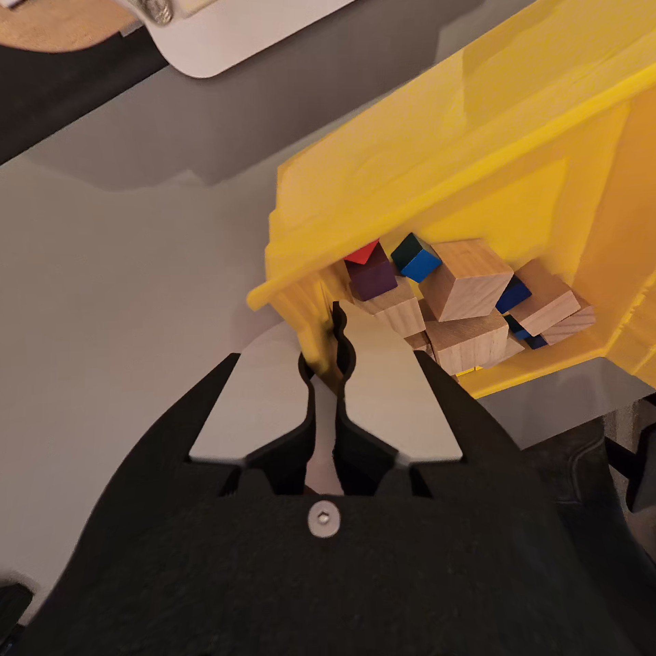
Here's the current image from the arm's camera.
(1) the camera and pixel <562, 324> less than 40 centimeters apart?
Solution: yes
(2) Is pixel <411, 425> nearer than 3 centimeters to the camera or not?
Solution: no
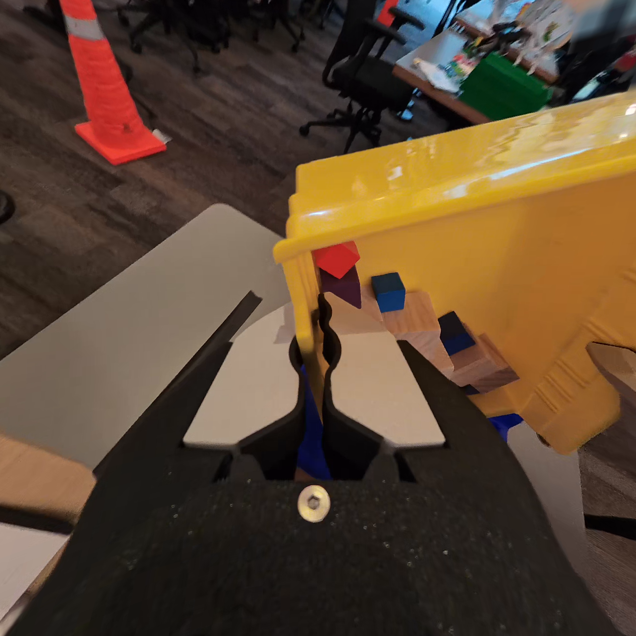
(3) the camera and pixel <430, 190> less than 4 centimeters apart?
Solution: no
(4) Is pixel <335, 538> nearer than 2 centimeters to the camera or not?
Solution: no
